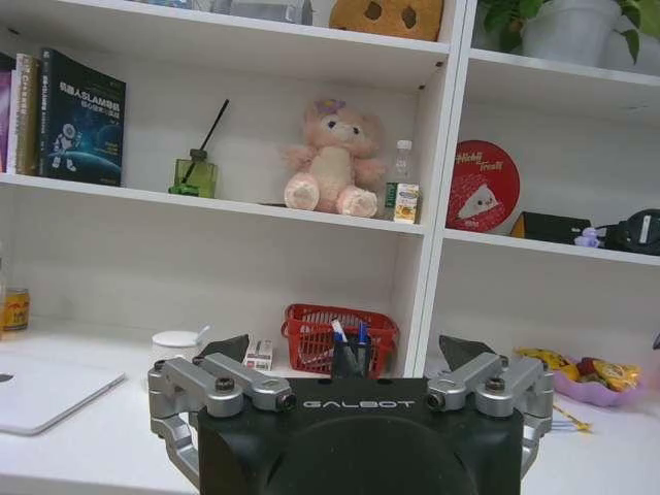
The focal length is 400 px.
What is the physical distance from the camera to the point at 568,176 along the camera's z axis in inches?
39.81

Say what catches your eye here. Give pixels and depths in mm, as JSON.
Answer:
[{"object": "pens", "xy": [362, 332], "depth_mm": 814}]

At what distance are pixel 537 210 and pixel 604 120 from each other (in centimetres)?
27.4

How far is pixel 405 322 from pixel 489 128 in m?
0.54

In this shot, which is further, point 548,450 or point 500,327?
point 500,327

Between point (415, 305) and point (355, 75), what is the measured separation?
53.0 cm

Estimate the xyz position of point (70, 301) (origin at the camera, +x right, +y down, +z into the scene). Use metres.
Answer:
(-0.646, 0.129, 1.011)

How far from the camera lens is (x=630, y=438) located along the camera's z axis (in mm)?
743

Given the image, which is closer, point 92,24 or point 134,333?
point 92,24

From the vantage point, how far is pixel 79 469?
0.47 metres

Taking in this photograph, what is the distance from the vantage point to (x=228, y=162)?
3.255 feet

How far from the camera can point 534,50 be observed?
0.82 meters

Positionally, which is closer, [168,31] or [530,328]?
[168,31]

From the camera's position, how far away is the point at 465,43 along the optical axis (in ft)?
2.38

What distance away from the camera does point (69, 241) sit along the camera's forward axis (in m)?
1.00

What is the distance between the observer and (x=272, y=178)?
3.270 ft

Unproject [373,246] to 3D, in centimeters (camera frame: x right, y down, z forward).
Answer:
(12.1, -1.0, 101.6)

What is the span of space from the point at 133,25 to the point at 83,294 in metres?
0.64
